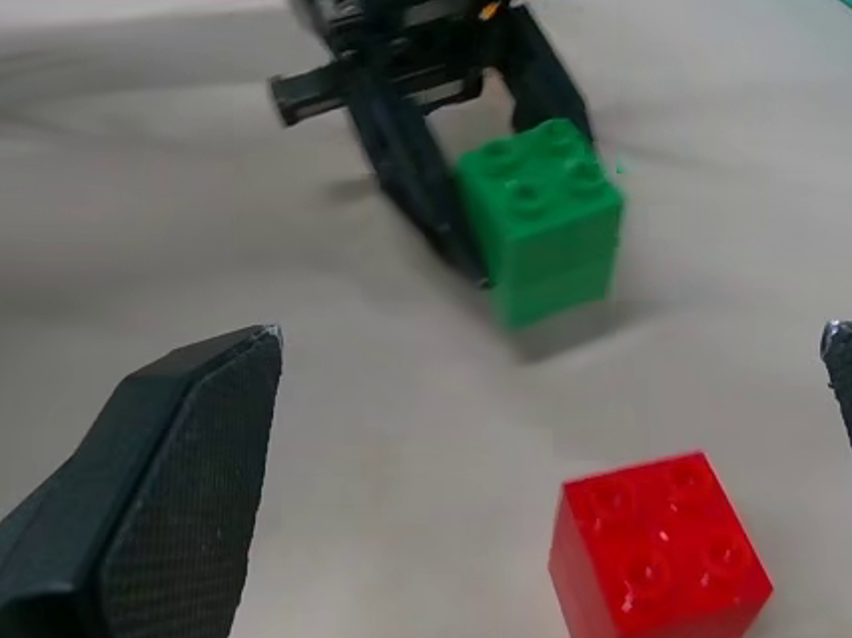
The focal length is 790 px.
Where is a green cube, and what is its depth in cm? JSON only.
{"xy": [543, 208], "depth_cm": 18.8}
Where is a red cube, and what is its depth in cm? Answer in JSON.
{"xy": [659, 577], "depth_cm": 13.5}
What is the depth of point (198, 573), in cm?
7.1
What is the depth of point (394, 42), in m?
0.231
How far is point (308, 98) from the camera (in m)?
0.237
